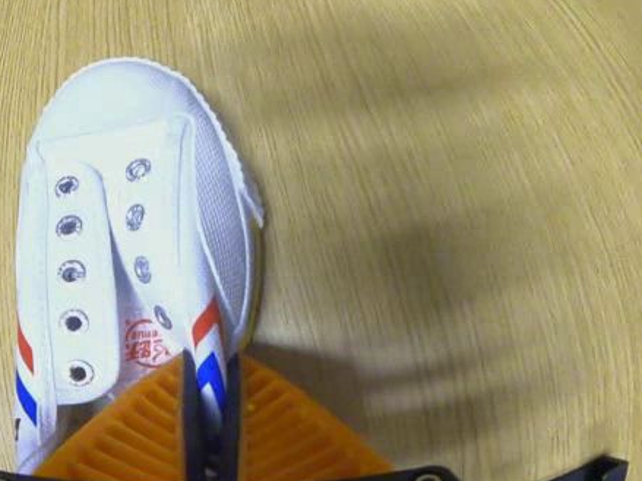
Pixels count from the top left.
- camera-nearest of pixel (85, 375) and pixel (65, 16): Pixel (85, 375)
- range pixel (85, 375) to pixel (65, 16): 24 centimeters
- spatial distance pixel (455, 301) to pixel (588, 92): 14 centimeters
- sensor-to-pixel (588, 92) distance: 21 centimeters
- distance from camera to pixel (151, 323): 15 centimeters
- pixel (465, 98) distance to camera: 21 centimeters
